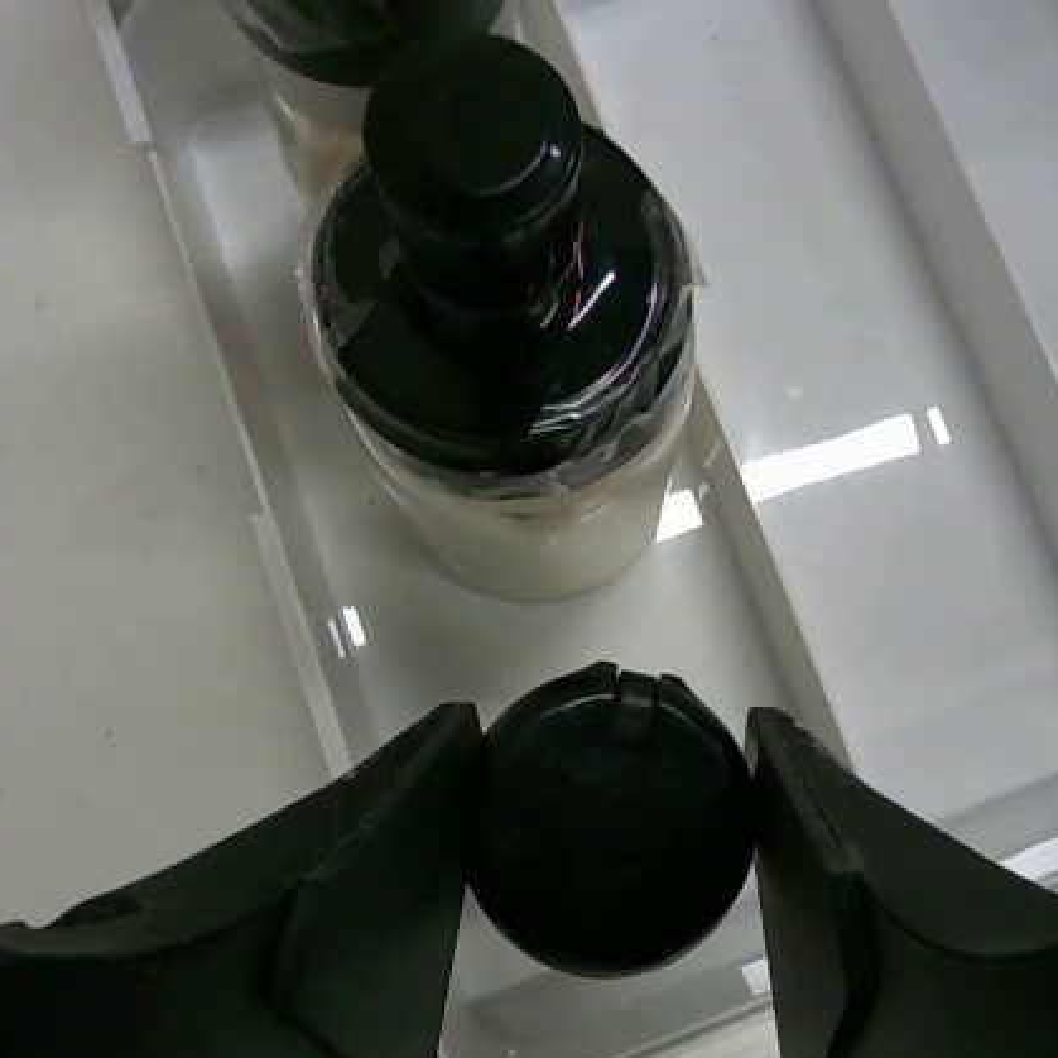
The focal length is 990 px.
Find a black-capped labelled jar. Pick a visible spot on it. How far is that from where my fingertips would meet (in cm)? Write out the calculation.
Where the fingertips would meet: at (611, 730), depth ~ 14.9 cm
Black-capped labelled jar: at (501, 271), depth ~ 11.7 cm
Forward = object depth - fingertip depth = 11.7 - 14.9 = -3.2 cm
Right of the fingertips ~ -1.2 cm
Down from the fingertips ~ -5.8 cm
Straight-line distance = sqrt(forward**2 + right**2 + down**2) = sqrt((-3.2)**2 + (-1.2)**2 + (-5.8)**2) = 6.7 cm
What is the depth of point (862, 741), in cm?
24.9
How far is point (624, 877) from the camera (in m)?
0.130
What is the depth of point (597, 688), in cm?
14.0
